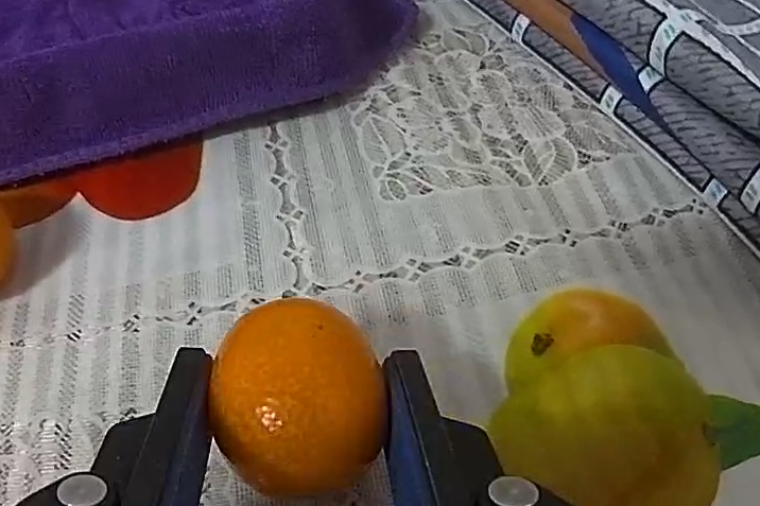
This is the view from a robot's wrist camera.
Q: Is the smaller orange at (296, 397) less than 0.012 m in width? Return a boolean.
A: false
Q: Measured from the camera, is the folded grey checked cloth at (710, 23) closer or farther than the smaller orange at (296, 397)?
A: farther
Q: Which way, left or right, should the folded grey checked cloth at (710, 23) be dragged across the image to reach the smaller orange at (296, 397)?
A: left
